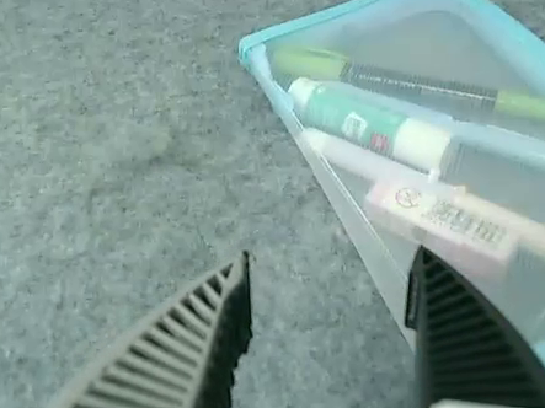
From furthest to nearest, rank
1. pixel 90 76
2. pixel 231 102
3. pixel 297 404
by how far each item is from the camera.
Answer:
1. pixel 90 76
2. pixel 231 102
3. pixel 297 404

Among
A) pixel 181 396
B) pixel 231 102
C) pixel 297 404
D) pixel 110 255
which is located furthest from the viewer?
pixel 231 102

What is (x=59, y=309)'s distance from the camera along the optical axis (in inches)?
10.02

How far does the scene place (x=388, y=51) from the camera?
0.914ft

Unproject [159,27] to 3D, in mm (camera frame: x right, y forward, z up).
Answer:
(-74, 366, 116)

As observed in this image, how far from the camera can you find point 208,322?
0.105 metres

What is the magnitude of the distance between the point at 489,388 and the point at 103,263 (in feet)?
0.688

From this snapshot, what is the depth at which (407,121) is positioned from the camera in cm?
24.6

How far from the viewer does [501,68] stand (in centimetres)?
25.7

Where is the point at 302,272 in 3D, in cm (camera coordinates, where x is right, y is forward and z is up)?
(1.3, 23.8, -2.9)

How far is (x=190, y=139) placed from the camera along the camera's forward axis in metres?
0.300

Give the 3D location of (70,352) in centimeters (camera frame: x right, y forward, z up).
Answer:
(-8.3, 24.1, -6.1)

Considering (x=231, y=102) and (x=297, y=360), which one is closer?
(x=297, y=360)

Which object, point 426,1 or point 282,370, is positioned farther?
point 426,1

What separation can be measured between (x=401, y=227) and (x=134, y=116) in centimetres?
17.6

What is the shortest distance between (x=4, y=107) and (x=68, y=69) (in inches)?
1.74

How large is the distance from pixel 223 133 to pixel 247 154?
0.022 m

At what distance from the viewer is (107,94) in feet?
1.107

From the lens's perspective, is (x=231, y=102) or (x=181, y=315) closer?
(x=181, y=315)

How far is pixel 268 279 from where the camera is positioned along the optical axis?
240mm

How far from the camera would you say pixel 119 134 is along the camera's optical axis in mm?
314

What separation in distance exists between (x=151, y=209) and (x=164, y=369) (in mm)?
189

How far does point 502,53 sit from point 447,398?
224 millimetres
